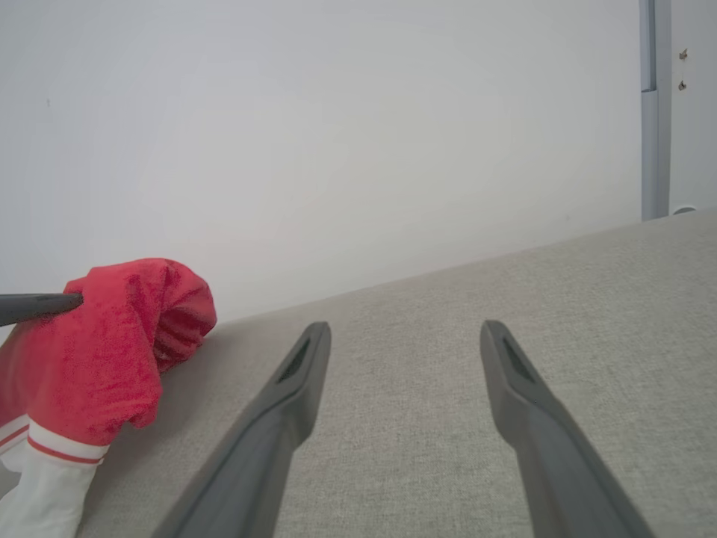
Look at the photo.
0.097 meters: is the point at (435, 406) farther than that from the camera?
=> yes
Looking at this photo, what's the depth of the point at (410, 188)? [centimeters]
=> 49.8
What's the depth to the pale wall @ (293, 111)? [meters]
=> 0.473
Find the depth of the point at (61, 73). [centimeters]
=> 48.7
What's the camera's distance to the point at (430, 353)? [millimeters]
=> 278
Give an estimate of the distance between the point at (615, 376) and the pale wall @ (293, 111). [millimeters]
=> 443
